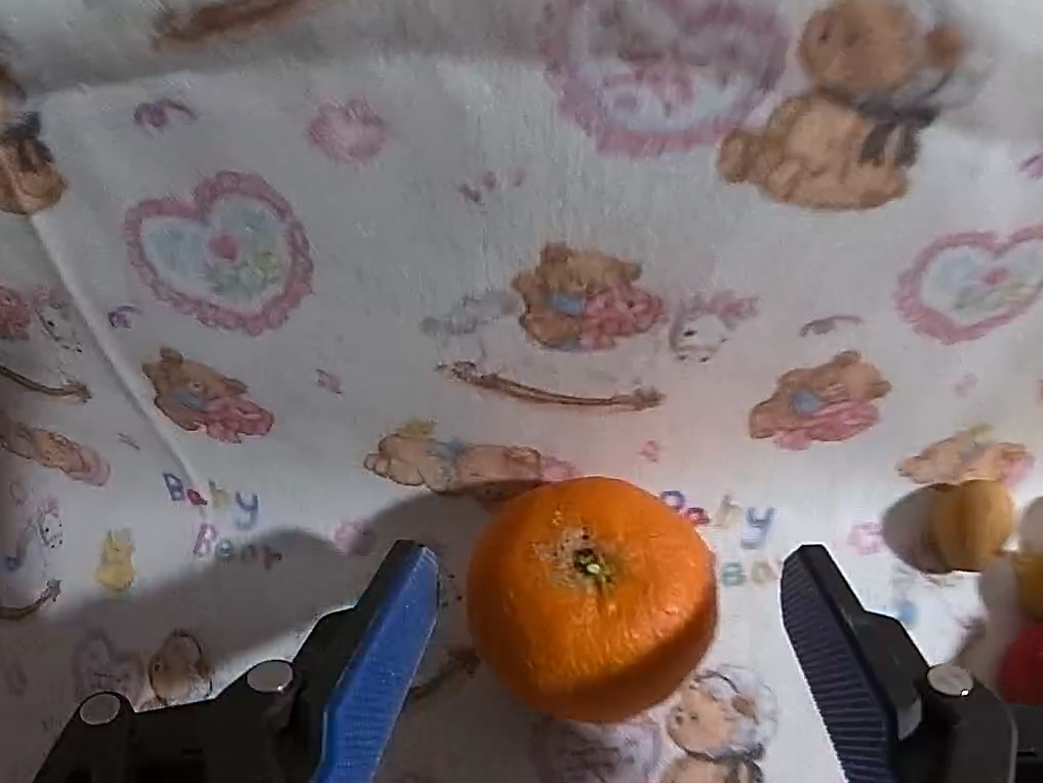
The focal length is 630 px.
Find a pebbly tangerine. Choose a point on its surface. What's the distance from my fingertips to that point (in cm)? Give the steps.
Where the fingertips would meet: at (602, 551), depth: about 13.1 cm
Pebbly tangerine: at (593, 598), depth: about 10.7 cm
Ahead = object depth - fingertip depth = 10.7 - 13.1 = -2.4 cm
Right of the fingertips: about -0.2 cm
Down from the fingertips: about 0.3 cm
Total distance = sqrt(ahead^2 + right^2 + down^2) = sqrt((-2.4)^2 + (-0.2)^2 + 0.3^2) = 2.4 cm
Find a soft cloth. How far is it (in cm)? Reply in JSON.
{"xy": [506, 165], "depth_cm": 7.8}
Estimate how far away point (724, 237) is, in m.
0.089
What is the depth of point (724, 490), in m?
0.151
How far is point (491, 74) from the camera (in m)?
0.067
